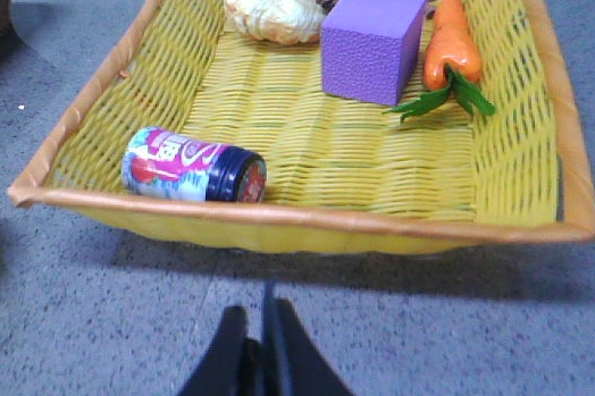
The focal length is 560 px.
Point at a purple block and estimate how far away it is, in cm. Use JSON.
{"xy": [370, 41], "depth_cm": 39.3}
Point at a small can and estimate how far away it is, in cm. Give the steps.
Pixel: (193, 165)
Endpoints: (123, 156), (266, 181)
Span in the image = sqrt((266 - 123)^2 + (181 - 156)^2) = 145 px
Real span: about 8.7 cm
Depth = focal length * real span / span in the image = 560 * 8.7 / 145 = 33.6 cm
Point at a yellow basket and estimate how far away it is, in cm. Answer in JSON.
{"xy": [298, 213], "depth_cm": 26.7}
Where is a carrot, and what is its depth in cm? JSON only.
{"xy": [451, 41], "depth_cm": 40.7}
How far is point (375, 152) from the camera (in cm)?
38.9
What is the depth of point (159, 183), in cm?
32.8
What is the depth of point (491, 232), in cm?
25.2
